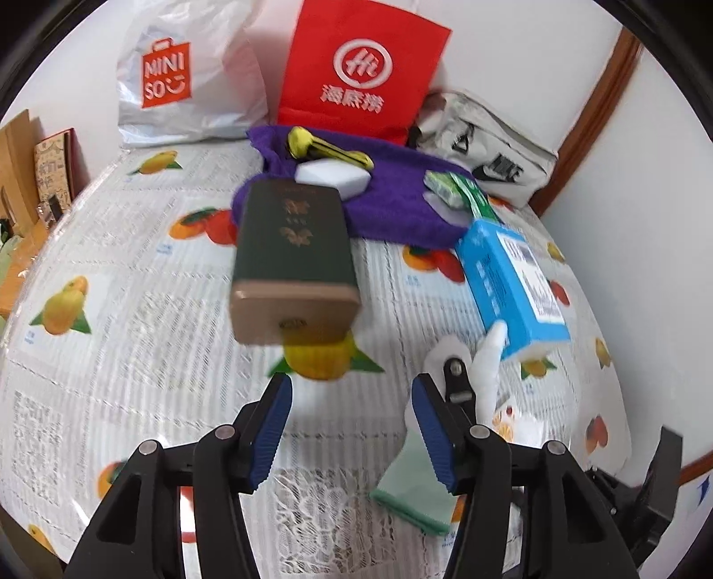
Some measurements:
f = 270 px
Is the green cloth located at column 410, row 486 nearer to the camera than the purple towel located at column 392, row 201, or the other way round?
Looking at the purple towel located at column 392, row 201 and the green cloth located at column 410, row 486, what sits nearer the lens is the green cloth.

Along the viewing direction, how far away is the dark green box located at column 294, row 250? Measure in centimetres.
In this image, the depth of the dark green box located at column 294, row 250 is roughly 16.7 centimetres.

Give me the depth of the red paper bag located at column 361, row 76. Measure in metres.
The distance from the camera to the red paper bag located at column 361, row 76 is 0.305 metres.

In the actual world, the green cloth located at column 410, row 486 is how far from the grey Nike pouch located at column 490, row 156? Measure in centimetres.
Measured point to point, the green cloth located at column 410, row 486 and the grey Nike pouch located at column 490, row 156 are 52.9 centimetres apart.

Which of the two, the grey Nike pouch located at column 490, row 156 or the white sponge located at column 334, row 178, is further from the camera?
In this photo, of the grey Nike pouch located at column 490, row 156 and the white sponge located at column 334, row 178, the more distant one is the grey Nike pouch.

